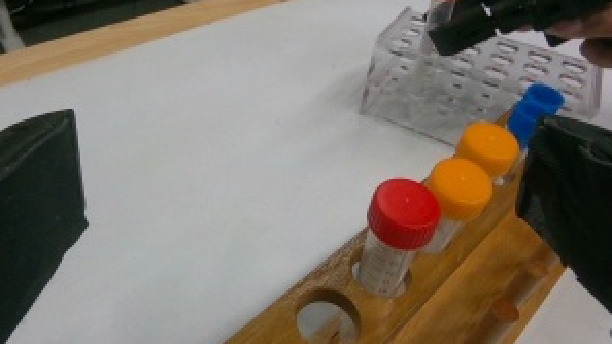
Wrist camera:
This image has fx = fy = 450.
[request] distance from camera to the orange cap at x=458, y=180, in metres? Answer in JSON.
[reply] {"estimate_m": 0.155}
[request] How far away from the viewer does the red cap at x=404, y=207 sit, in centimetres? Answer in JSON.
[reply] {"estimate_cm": 13.7}
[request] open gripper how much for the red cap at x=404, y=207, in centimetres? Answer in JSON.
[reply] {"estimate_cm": 2.0}
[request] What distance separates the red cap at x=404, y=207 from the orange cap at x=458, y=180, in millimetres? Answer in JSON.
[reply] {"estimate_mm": 31}
